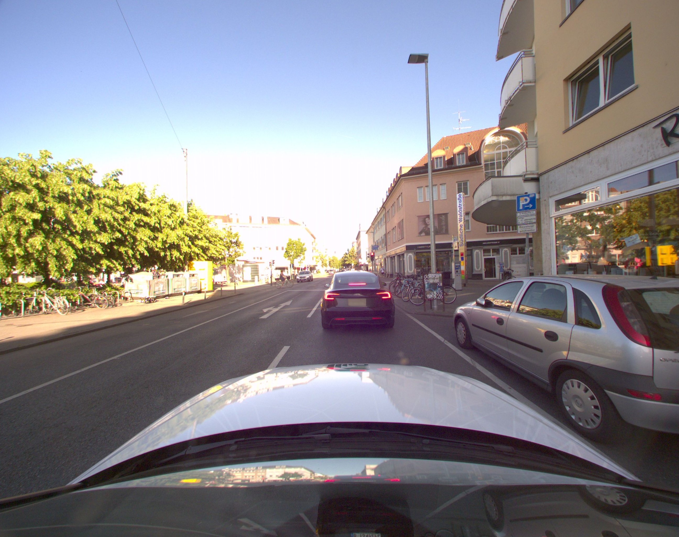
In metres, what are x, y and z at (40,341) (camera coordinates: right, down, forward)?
(-7.73, 1.86, 6.46)

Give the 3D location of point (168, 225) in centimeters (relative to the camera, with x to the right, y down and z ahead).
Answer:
(-1132, -265, 1635)

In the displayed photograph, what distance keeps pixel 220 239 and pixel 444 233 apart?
21.8 metres

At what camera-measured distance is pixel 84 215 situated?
11.6m

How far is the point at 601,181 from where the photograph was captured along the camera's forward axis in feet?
21.6

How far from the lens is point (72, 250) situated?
10826 millimetres

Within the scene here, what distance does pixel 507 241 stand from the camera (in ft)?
78.6

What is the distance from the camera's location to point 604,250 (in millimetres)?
7962

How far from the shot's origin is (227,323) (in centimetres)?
763

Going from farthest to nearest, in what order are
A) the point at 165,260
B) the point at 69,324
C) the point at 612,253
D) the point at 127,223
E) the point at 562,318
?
the point at 165,260, the point at 127,223, the point at 69,324, the point at 612,253, the point at 562,318

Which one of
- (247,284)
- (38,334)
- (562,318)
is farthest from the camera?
(247,284)

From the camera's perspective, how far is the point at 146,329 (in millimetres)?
7376

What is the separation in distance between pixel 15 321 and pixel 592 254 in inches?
752

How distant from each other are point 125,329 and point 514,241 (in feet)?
91.8

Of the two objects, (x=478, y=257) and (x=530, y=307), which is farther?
(x=478, y=257)

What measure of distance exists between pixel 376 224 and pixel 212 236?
35.0m

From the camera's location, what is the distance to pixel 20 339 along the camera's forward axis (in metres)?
6.66

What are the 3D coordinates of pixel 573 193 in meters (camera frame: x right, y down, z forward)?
(6.67, -2.11, 7.38)

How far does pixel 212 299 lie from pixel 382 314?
43.2 feet

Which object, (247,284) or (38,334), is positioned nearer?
(38,334)

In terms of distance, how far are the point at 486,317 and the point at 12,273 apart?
16566 mm

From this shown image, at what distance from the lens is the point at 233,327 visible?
23.0 ft

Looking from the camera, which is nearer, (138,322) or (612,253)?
(612,253)
